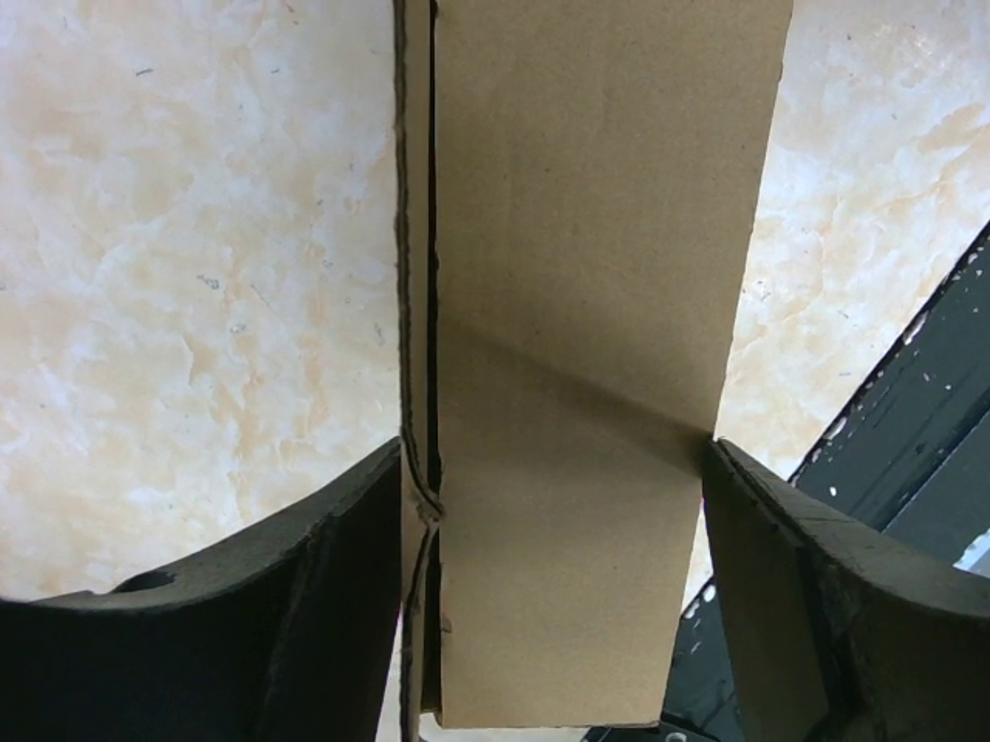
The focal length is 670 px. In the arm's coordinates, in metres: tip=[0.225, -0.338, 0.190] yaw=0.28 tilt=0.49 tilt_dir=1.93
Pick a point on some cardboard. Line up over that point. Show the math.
Cardboard: pixel (588, 153)
Going straight down, the gripper lands at: (560, 457)
Error right in the image ≈ 0.005 m
Error up in the image ≈ 0.065 m
Image right, in the arm's axes = (cos(yaw), sin(yaw)) = (cos(0.28), sin(0.28)) = (0.961, 0.276)
Image up, in the arm's axes = (-sin(yaw), cos(yaw)) = (-0.276, 0.961)
Move = error right × image right + error up × image up = 0.005 × (0.961, 0.276) + 0.065 × (-0.276, 0.961) = (-0.013, 0.064) m
Target = tip + move = (0.225, -0.338) + (-0.013, 0.064) = (0.212, -0.274) m
Distance to move = √((-0.013)² + 0.064²) = 0.065 m
Lined up before the move (within 0.02 m)? 0.065 ≥ 0.02, so no
